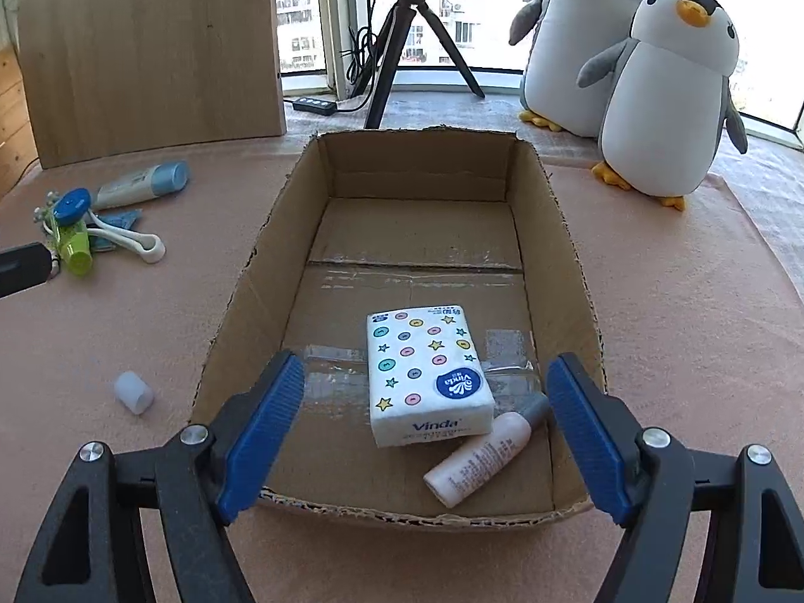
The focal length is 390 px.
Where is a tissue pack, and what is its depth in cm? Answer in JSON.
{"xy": [428, 378], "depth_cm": 17.5}
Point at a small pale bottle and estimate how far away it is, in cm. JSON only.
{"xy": [479, 460], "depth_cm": 15.6}
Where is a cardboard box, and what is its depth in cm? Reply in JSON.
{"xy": [569, 259], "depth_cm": 19.9}
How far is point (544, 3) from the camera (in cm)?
38.0
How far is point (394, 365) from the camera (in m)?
0.181
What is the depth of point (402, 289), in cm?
25.9
